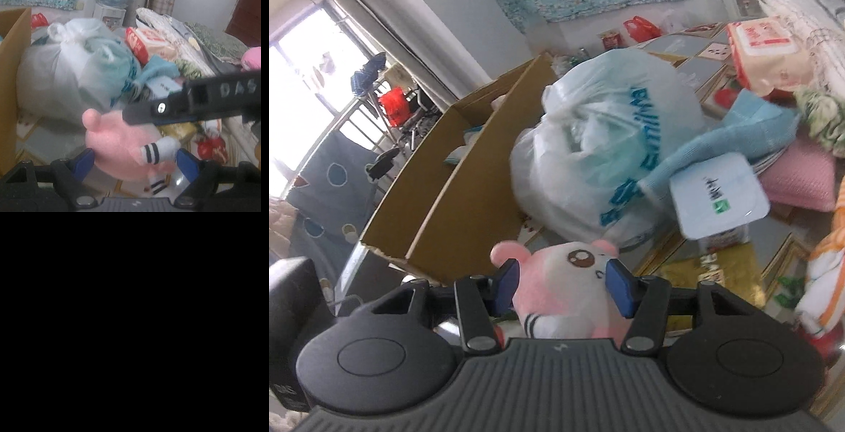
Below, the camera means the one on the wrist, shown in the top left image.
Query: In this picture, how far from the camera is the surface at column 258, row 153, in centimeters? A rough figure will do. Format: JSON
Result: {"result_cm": 12}
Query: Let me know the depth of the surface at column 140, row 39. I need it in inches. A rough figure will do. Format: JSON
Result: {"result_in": 18}
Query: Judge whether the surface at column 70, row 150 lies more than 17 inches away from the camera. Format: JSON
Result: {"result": false}
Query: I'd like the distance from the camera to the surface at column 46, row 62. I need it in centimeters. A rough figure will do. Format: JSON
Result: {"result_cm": 21}
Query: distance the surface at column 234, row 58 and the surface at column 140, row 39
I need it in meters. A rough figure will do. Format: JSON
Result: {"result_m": 0.47}
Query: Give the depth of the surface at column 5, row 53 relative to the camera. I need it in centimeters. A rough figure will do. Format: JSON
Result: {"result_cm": 17}
